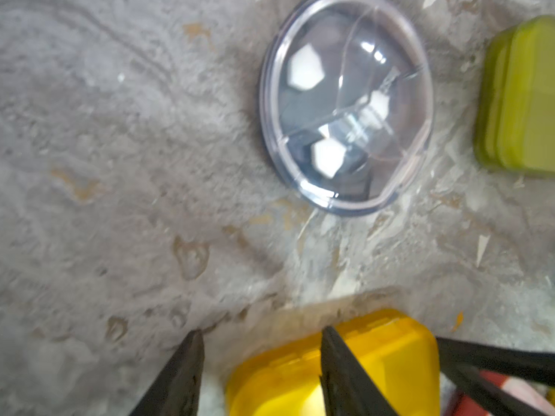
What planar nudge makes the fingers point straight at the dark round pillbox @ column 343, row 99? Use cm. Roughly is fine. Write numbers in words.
right: three centimetres; up: eight centimetres

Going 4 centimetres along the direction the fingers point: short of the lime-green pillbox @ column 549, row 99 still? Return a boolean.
true

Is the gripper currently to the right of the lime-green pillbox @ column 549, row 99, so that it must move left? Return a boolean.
false

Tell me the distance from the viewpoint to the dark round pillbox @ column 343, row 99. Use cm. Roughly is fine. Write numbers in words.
ten centimetres

